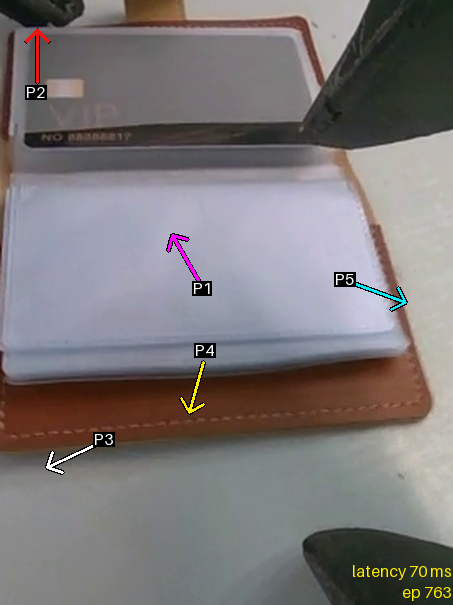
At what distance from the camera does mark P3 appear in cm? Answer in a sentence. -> I'd say 15.7 centimetres.
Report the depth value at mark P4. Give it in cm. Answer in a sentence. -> The depth is 16.5 centimetres.
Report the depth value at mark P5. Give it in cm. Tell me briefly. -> About 19.3 centimetres from the camera.
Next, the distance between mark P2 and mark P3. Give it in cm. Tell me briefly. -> About 15.0 centimetres.
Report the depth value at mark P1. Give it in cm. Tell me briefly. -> Roughly 18.6 centimetres from the viewpoint.
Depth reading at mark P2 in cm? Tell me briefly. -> Close to 23.7 centimetres.
